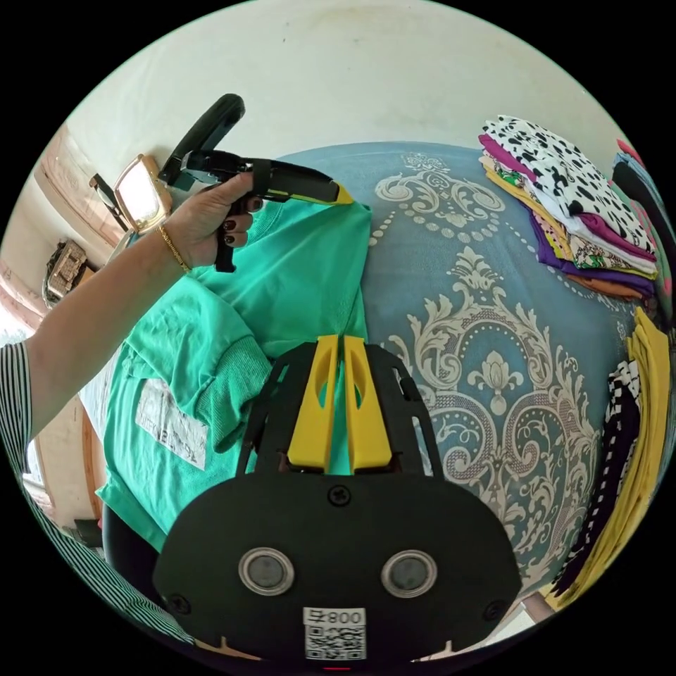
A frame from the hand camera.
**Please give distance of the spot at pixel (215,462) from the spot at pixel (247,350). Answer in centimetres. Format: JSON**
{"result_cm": 15.7}

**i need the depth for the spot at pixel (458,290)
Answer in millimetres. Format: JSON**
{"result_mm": 213}

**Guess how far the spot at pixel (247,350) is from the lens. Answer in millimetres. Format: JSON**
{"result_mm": 215}

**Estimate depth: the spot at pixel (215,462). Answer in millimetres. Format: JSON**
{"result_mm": 196}

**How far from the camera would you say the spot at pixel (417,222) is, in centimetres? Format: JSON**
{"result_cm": 26.8}

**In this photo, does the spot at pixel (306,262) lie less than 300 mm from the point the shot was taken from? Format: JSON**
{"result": true}

